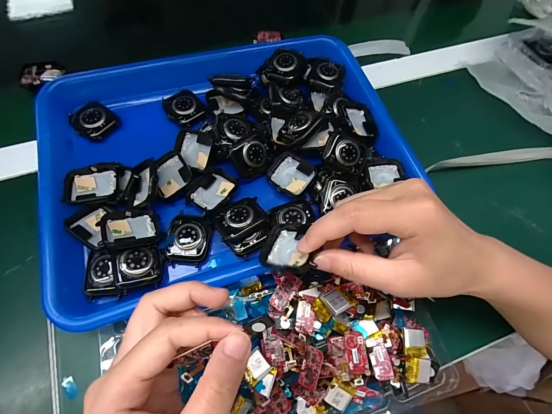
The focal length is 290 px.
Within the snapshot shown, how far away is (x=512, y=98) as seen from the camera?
14.09 inches

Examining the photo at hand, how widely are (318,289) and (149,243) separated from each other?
14.5 cm

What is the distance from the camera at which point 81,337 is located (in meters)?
0.255

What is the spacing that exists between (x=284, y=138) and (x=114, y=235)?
0.175 m

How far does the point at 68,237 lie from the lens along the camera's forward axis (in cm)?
23.6

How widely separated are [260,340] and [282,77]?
256 millimetres

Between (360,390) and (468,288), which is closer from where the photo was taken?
(468,288)

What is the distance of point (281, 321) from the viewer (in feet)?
0.741

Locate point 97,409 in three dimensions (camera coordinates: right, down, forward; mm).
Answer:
(-80, 90, 131)

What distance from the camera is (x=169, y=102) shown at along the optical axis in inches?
12.17

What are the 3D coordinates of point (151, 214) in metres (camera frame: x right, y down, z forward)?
(-0.108, 0.006, 0.257)

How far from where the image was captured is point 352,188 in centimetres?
27.0

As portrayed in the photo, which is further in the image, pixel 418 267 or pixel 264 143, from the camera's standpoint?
pixel 264 143

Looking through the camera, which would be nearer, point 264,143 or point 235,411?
point 235,411

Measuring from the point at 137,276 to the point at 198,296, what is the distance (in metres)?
0.086

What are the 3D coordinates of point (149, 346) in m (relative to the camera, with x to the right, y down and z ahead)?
(-0.061, 0.067, 0.142)

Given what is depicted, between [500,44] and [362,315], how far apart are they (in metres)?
0.404

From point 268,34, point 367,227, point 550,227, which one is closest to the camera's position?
point 367,227

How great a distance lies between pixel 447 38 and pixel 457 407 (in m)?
1.165

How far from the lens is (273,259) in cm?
21.2

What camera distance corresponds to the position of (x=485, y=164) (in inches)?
12.76

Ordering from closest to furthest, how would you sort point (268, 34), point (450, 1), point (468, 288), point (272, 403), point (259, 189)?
point (468, 288)
point (272, 403)
point (259, 189)
point (268, 34)
point (450, 1)

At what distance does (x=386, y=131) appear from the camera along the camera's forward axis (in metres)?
0.300
